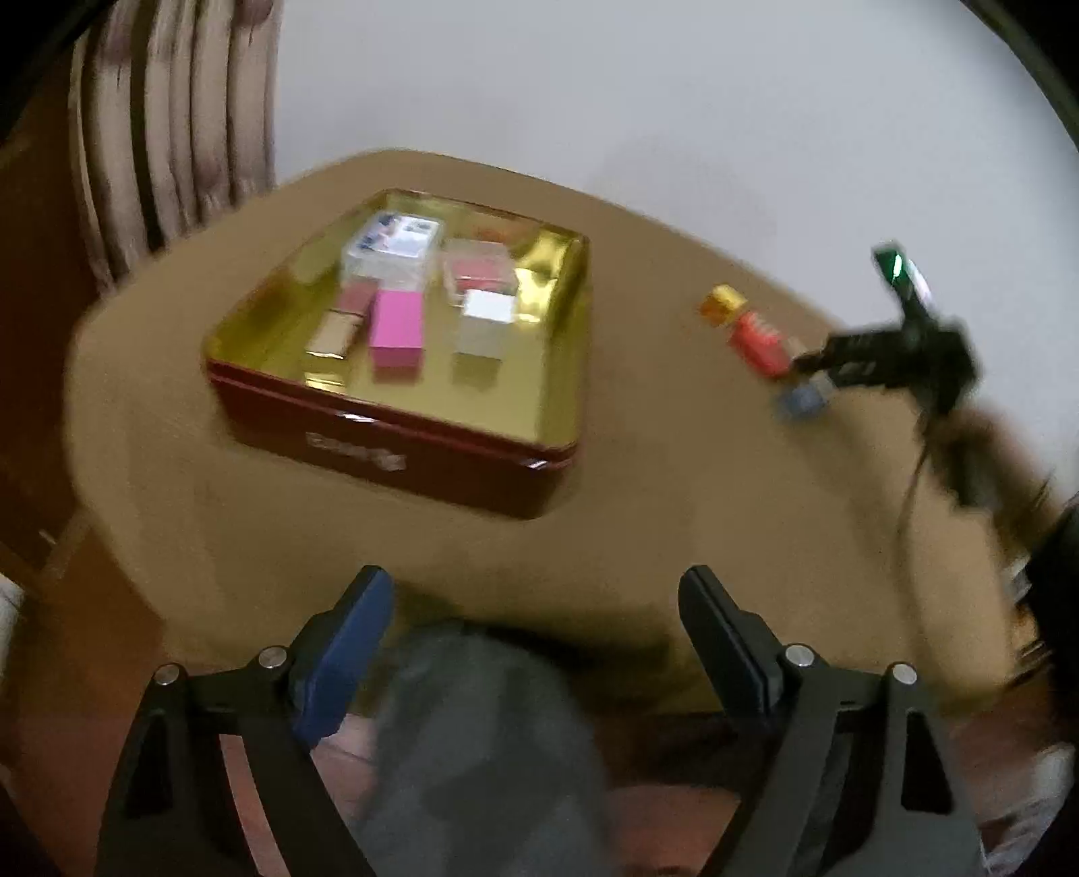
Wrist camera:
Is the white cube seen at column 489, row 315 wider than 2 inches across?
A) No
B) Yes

A

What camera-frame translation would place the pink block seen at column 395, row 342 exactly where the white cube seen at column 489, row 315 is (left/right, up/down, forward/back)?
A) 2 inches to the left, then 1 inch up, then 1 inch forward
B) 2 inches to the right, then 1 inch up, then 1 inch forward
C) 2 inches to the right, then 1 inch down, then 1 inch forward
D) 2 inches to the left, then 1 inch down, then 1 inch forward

B

